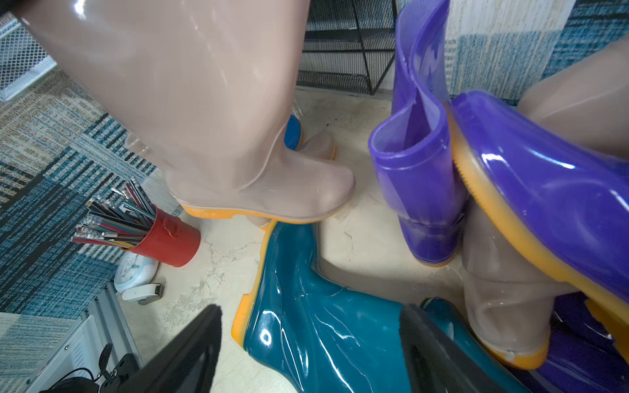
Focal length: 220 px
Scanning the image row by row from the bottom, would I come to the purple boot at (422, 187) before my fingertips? No.
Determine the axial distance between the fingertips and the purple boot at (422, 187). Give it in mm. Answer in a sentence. The fingertips would come level with the purple boot at (422, 187) after a forward move of 76 mm.
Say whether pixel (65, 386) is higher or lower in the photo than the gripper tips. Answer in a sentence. In the photo, pixel (65, 386) appears lower than the gripper tips.
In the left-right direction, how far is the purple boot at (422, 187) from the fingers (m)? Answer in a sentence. Relative to the jaws, the side-to-side position of the purple boot at (422, 187) is 0.076 m to the right.
